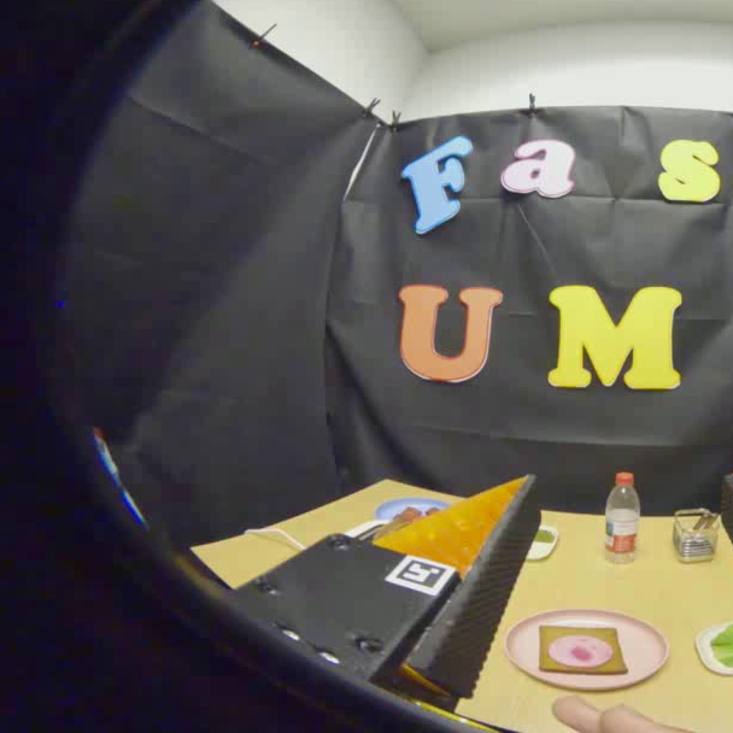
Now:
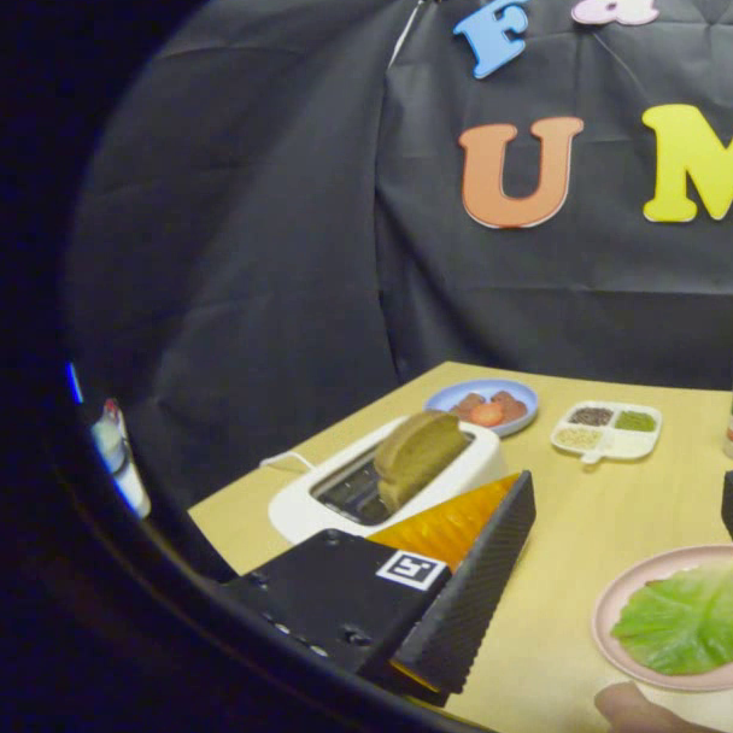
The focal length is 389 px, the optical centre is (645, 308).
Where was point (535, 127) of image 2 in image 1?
[463, 293]
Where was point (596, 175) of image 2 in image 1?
[510, 344]
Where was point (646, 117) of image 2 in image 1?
[553, 296]
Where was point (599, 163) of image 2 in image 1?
[513, 333]
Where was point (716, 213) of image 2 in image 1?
[607, 381]
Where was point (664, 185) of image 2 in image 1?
[565, 357]
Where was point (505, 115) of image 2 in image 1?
[439, 277]
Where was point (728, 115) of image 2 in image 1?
[620, 294]
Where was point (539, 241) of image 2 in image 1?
[463, 394]
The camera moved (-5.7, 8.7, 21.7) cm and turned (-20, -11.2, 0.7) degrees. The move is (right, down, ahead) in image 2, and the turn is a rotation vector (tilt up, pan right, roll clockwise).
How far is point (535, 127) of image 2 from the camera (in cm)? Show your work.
Match in image 1: (463, 293)
Lens distortion: too large to triangulate
Depth by eye ≈ 79.6 cm
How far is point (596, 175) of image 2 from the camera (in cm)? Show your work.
Match in image 1: (510, 344)
Lens distortion: too large to triangulate
Depth by eye ≈ 80.8 cm
